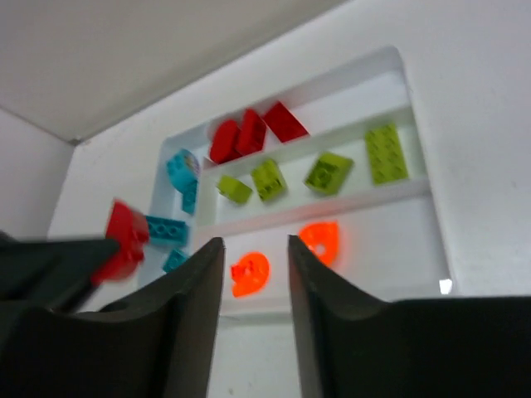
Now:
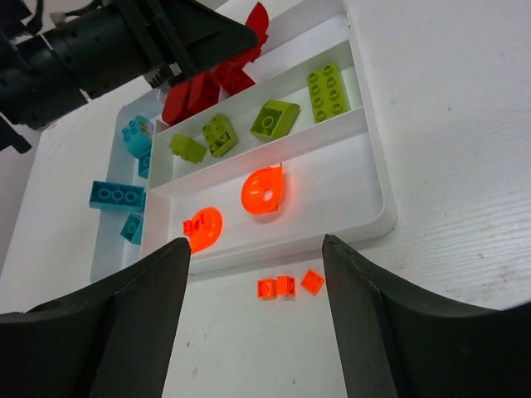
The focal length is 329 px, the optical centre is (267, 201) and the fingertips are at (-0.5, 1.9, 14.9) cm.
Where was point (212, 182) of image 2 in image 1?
[260, 227]
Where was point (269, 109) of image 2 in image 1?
[323, 163]
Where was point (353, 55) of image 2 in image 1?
[416, 121]
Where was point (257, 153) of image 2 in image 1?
[310, 205]
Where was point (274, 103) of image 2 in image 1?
[328, 156]
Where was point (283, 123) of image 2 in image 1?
[338, 178]
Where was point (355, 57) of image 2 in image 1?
[417, 124]
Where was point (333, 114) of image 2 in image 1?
[392, 177]
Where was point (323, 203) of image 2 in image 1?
[380, 265]
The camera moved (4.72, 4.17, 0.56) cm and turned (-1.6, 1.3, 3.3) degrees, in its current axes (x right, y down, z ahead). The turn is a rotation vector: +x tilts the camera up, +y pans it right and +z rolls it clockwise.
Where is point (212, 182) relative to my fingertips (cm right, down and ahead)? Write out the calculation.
In image 1: (260, 227)
Lens distortion: small
Without the rotation = (260, 227) rotated by (1.6, -1.3, -3.3) degrees = (254, 218)
Parallax in x = 254 - 212 = 42 px
Pixels from centre = 254 - 267 = -13 px
Depth = (focal length * move right - pixels from centre * move ahead) / parallax = (329 * 4.72 - (-13) * 0.56) / 42 = (1552.88 - (-7.28)) / 42 = 1560.16 / 42 = 37.1 cm
Right of the camera = (x - centre x) * depth / focal length = (212 - 267) * 37.1 / 329 = -6.2 cm
Down from the camera = (y - centre y) * depth / focal length = (182 - 201) * 37.1 / 329 = -2.1 cm
From the fingertips = (right, down, depth) - fingertips = (-6.2, -2.1, 37.1) - (-0.5, 1.9, 14.9) = (-5.7, -4.0, 22.2) cm
Between the fingers? no
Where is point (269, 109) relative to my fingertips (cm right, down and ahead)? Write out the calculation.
In image 1: (323, 163)
Lens distortion: small
Without the rotation = (323, 163) rotated by (1.6, -1.3, -3.3) degrees = (313, 151)
Parallax in x = 313 - 269 = 44 px
Pixels from centre = 313 - 267 = 46 px
Depth = (focal length * move right - pixels from centre * move ahead) / parallax = (329 * 4.72 - 46 * 0.56) / 44 = (1552.88 - 25.76) / 44 = 1527.12 / 44 = 34.7 cm
Right of the camera = (x - centre x) * depth / focal length = (269 - 267) * 34.7 / 329 = 0.2 cm
Down from the camera = (y - centre y) * depth / focal length = (109 - 201) * 34.7 / 329 = -9.7 cm
From the fingertips = (right, down, depth) - fingertips = (0.2, -9.7, 34.7) - (-0.5, 1.9, 14.9) = (0.7, -11.6, 19.8) cm
Between the fingers? no
